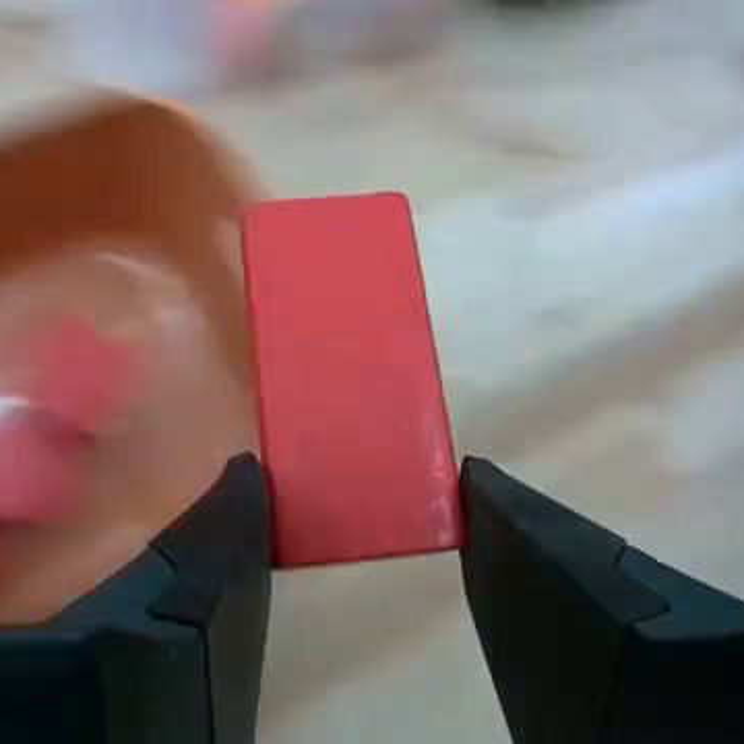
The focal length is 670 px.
Measured along its longest side, the red block at 350,401 is about 5.8 centimetres.
In reality, the red block at 350,401 is 2.8 centimetres wide.
In this image, the depth of the red block at 350,401 is roughly 10.2 centimetres.
